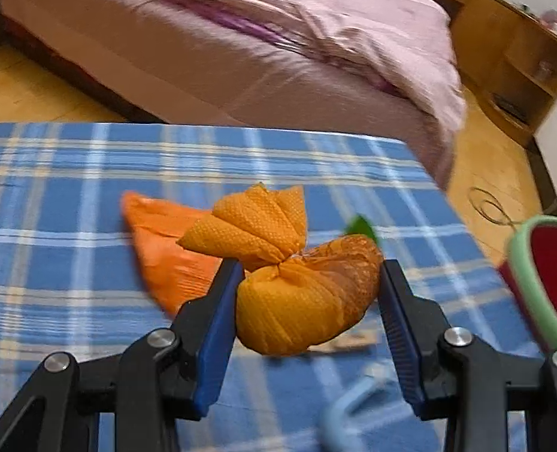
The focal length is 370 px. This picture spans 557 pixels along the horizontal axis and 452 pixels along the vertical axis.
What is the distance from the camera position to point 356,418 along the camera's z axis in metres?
0.21

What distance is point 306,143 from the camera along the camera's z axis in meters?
0.38

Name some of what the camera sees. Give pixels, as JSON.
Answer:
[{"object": "knotted orange mesh bag", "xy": [302, 299]}]

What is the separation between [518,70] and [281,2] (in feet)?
7.19

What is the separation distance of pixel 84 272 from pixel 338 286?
0.19 meters

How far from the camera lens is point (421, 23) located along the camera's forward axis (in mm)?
1201

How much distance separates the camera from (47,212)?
0.24 m

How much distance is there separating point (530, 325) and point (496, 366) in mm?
301

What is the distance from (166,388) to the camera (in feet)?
0.23

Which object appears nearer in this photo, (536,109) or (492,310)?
(492,310)

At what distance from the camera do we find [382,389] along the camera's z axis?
0.734 ft

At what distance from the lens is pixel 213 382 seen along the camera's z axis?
80 millimetres

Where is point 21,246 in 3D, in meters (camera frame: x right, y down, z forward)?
(-0.182, 0.021, 0.214)

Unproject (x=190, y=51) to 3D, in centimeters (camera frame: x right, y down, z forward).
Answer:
(-23.8, -44.0, 85.6)

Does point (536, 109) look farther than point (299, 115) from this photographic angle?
Yes

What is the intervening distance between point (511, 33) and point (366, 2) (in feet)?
5.77

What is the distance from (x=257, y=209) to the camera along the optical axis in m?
0.13

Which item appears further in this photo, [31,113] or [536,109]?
[536,109]
